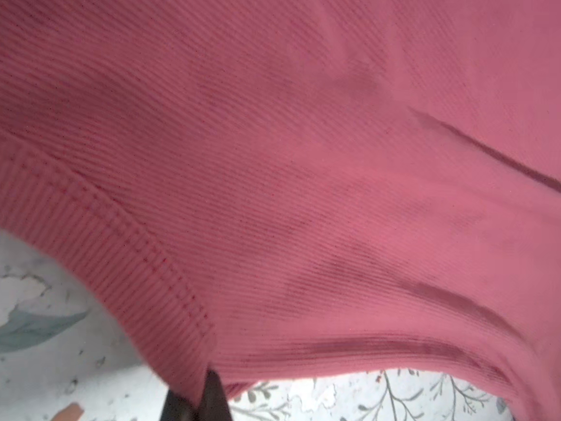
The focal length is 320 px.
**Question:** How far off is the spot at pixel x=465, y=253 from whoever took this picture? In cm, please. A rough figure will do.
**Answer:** 18 cm

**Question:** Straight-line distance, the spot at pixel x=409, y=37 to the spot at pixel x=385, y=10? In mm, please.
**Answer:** 13 mm

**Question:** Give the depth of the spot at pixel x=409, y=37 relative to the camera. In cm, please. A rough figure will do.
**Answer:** 12 cm

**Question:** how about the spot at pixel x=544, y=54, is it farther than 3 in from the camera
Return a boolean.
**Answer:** true

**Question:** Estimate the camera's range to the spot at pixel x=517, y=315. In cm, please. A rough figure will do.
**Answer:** 23 cm

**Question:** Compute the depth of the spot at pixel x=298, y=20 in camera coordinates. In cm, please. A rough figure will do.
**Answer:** 9 cm

